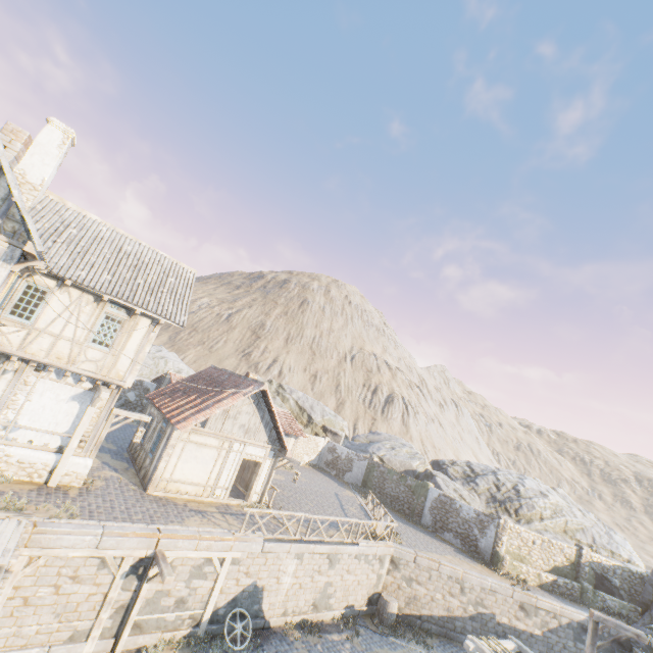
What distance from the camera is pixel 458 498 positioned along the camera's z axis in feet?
92.0

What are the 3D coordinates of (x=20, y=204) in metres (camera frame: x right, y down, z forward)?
(-7.63, -3.05, 8.16)

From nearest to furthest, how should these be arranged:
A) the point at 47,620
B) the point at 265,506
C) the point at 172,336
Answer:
1. the point at 47,620
2. the point at 265,506
3. the point at 172,336

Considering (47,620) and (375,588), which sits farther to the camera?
(375,588)

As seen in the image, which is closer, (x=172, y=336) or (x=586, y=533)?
(x=586, y=533)

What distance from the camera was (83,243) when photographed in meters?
12.8

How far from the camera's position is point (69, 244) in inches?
487

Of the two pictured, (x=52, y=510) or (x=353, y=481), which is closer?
(x=52, y=510)

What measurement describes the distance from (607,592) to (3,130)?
38718 millimetres

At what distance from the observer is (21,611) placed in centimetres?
895

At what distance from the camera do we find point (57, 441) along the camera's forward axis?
1221 centimetres

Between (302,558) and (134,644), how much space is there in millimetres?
6634

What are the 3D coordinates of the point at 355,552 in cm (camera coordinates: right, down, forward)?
(148, 1153, 1666)

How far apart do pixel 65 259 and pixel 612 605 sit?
119 ft

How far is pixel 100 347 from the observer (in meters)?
12.5

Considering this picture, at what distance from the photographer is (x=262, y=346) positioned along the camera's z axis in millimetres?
68375

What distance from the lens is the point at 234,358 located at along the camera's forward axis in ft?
208

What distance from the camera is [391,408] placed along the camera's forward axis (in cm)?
6284

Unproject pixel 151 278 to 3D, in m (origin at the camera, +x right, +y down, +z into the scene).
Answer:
(-7.66, -2.12, 14.29)

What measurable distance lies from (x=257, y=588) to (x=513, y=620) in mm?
15480

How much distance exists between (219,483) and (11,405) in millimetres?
8836

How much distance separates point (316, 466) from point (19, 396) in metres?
27.7

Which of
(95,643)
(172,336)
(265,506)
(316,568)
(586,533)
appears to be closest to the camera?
(95,643)
